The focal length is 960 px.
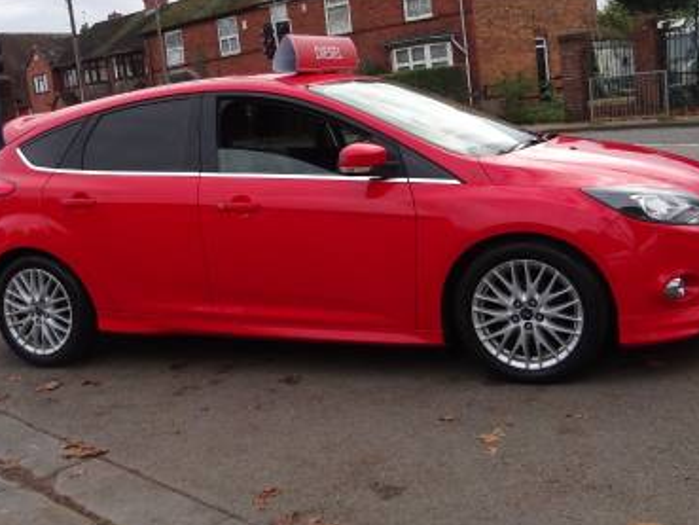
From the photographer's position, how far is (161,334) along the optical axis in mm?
5520

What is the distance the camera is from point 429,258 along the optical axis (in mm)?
4627

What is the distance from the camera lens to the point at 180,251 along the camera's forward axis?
17.1ft

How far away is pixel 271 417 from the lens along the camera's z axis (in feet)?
15.1

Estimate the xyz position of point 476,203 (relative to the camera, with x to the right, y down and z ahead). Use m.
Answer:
(0.60, -0.28, 4.52)

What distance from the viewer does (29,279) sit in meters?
5.73

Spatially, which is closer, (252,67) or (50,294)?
(50,294)

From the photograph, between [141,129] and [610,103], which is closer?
[141,129]

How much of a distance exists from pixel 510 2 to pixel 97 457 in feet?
116

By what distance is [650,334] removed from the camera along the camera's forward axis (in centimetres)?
440

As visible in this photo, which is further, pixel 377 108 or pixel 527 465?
pixel 377 108

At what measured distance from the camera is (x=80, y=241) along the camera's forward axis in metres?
5.46

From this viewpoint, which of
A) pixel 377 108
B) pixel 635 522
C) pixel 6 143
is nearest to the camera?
pixel 635 522

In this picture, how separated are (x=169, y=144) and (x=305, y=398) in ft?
5.36

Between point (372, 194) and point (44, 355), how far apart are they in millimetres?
2359

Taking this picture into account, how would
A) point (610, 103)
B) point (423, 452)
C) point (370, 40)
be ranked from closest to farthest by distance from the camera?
point (423, 452) < point (610, 103) < point (370, 40)

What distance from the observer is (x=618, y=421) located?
4.09 metres

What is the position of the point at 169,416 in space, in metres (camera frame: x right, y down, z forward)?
(-0.89, 0.75, 4.79)

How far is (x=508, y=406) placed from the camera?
14.4 feet

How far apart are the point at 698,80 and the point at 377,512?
22007mm

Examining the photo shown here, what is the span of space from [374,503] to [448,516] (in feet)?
1.02

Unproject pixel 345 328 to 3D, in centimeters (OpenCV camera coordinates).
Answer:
(-2, 34, 493)

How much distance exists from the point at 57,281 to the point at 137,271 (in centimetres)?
59
